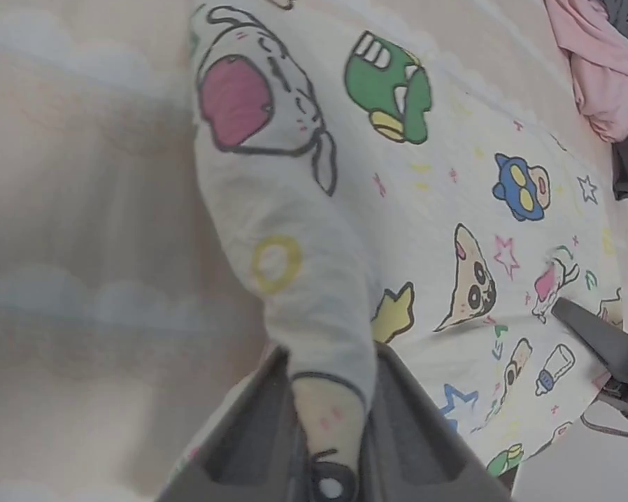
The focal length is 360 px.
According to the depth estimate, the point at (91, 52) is 0.098 m from the camera.
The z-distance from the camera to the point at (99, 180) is 0.107 m.
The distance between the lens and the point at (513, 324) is 0.175 m.
